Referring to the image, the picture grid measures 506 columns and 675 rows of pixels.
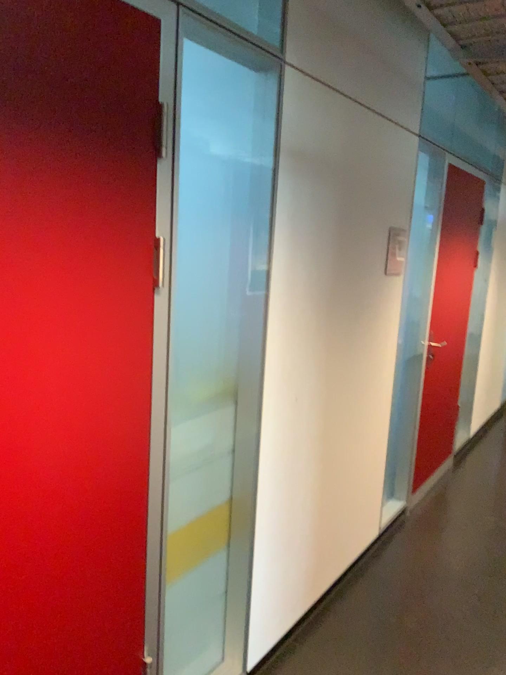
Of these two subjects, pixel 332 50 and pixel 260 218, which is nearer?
pixel 260 218

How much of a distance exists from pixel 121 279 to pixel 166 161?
321 mm

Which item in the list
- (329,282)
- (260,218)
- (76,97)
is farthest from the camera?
(329,282)

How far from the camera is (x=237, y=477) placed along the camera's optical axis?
197 cm

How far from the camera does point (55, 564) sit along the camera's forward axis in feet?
4.07

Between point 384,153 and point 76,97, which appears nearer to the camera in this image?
point 76,97

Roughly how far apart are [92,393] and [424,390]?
8.87ft

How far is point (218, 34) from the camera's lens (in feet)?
4.91

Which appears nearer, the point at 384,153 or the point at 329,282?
the point at 329,282

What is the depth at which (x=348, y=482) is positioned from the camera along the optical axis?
265cm

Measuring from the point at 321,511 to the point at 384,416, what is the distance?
0.71 m

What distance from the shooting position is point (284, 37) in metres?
1.70

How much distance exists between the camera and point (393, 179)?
260 cm

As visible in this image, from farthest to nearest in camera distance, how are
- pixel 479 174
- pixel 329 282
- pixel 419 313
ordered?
pixel 479 174 > pixel 419 313 > pixel 329 282

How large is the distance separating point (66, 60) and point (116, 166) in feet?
0.73

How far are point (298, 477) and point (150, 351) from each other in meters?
1.06

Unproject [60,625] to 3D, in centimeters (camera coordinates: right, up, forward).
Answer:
(-43, -67, 128)

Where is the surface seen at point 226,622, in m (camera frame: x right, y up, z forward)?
(-0.09, -1.08, 2.07)

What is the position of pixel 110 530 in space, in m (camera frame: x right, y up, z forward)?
(-0.35, -0.49, 1.38)

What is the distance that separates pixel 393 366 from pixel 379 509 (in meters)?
0.87

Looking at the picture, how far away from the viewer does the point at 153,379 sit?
56.0 inches

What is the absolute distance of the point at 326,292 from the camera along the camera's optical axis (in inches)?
85.4

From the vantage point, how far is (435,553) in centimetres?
300
